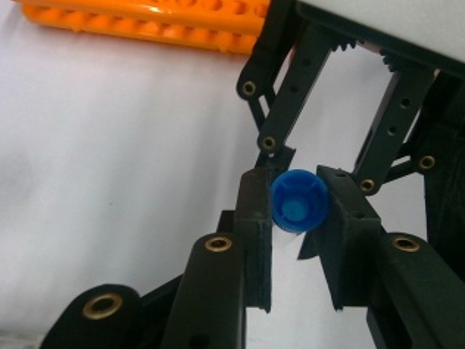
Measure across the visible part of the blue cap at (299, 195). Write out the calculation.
True span: about 1.9 cm
Edges: (299, 170), (299, 233)
Span in pixels = 233 - 170 = 63 px
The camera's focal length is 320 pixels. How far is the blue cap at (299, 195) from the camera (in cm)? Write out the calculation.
Distance = focal length * true span / span in pixels = 320 * 1.9 / 63 = 9.7 cm
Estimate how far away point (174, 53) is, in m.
0.31
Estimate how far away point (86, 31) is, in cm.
30.7
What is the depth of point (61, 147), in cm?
26.5
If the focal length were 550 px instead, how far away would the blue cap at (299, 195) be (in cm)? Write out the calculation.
Distance = focal length * true span / span in pixels = 550 * 1.9 / 63 = 16.6 cm
